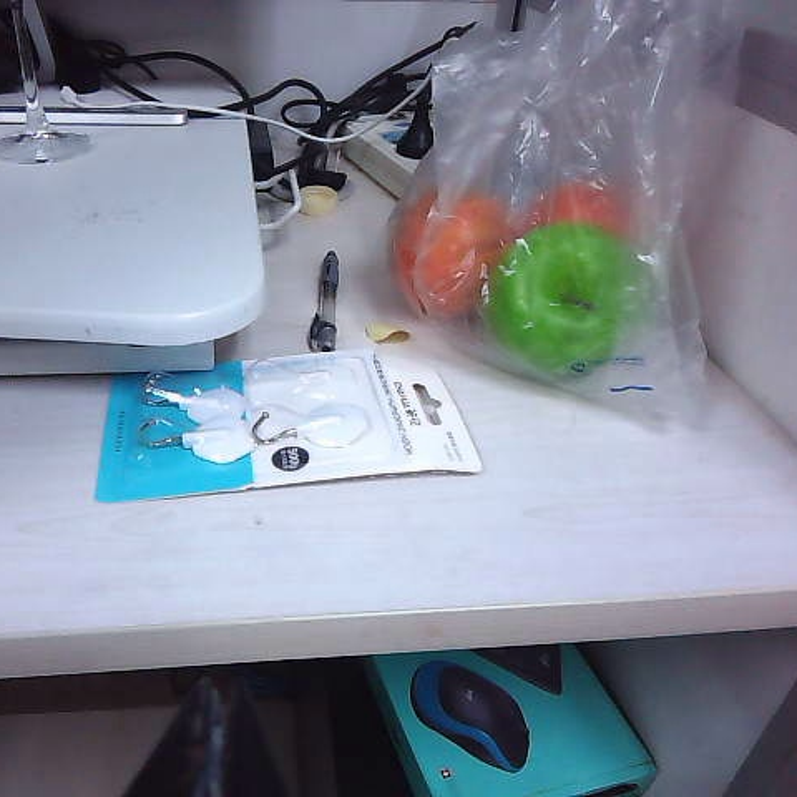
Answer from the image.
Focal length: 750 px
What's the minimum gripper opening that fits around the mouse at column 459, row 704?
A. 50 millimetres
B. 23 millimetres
A. 50 millimetres
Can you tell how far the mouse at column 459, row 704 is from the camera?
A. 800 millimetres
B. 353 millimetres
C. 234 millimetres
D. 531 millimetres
D. 531 millimetres
